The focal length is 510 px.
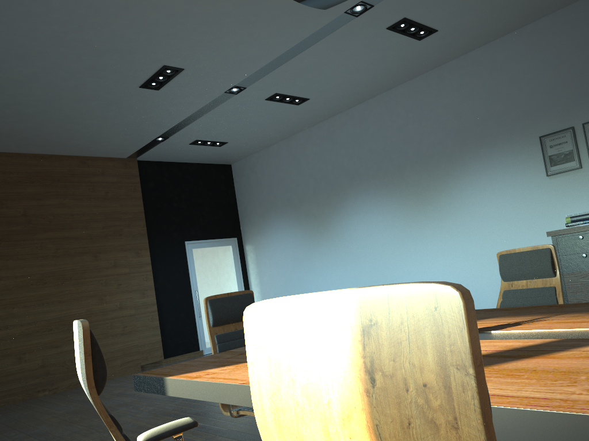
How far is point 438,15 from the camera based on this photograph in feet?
18.0

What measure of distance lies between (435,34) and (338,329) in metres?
6.08

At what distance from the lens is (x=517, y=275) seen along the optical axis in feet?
10.8

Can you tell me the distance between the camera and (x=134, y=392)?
6.67 m

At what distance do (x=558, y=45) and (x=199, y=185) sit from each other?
6.56 meters

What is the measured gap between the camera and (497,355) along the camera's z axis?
5.46 ft

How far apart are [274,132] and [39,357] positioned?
516cm

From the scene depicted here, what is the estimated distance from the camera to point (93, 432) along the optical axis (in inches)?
190

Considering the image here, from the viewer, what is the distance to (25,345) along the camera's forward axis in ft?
24.6

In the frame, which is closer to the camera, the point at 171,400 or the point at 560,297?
the point at 560,297

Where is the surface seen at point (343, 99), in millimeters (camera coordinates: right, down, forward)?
(741, -2187, 7676)

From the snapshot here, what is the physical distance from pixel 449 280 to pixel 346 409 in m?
6.74

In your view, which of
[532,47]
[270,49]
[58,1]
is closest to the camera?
[58,1]

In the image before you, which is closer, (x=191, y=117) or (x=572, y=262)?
(x=572, y=262)

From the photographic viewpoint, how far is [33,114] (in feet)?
21.2

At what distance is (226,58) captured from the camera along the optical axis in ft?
18.8

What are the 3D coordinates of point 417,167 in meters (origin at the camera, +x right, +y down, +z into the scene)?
(1.76, -1.10, 7.32)

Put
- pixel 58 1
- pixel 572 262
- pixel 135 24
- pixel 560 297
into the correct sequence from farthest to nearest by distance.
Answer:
pixel 572 262, pixel 135 24, pixel 58 1, pixel 560 297

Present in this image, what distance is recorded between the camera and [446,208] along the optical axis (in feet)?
23.0

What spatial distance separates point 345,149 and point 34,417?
5.78 meters

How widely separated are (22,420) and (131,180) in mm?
4419

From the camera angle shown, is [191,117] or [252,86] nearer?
[252,86]

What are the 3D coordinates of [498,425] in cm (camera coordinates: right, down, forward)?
(45, 40, 113)
